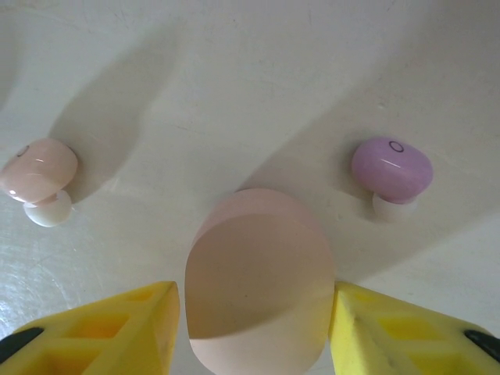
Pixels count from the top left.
| the pink case located at 258,258 distance from viewpoint | 0.079 m. |
| Up/down (gripper camera) from the gripper's centerline to the pink case located at 258,258 | Up. |
